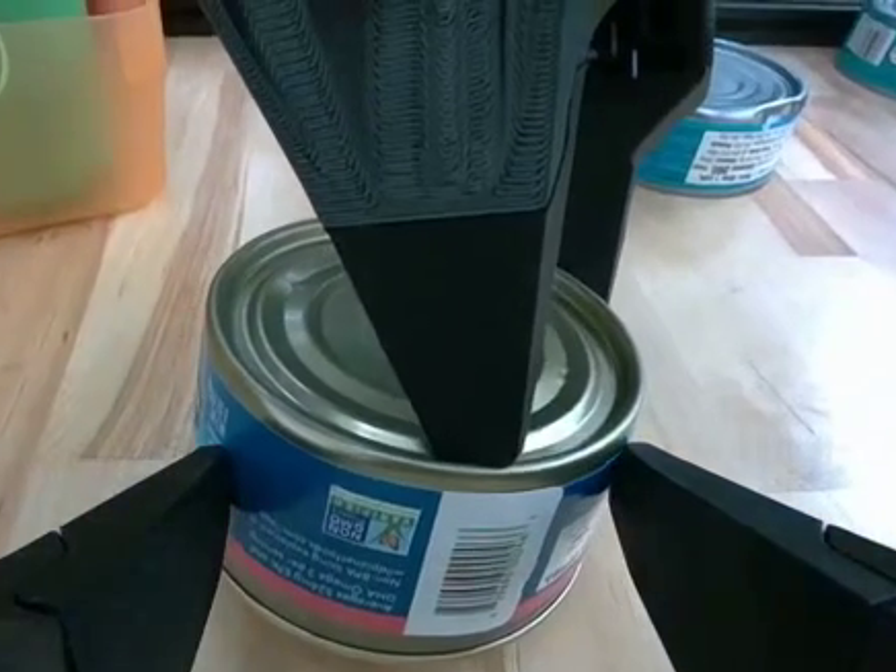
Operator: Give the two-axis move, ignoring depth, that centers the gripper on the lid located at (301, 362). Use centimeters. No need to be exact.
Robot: The offset is 2 cm left and 2 cm up.
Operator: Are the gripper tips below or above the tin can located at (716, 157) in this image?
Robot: The gripper tips appear below the tin can located at (716, 157) in the image.
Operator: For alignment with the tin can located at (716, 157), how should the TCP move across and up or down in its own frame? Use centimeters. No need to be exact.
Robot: To center the tin can located at (716, 157) on the tool axis, the gripper moves 12 cm right and 4 cm up.
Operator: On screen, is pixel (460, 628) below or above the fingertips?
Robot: In the camera image, pixel (460, 628) is below the fingertips.
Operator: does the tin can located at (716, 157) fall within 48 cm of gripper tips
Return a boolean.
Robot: true
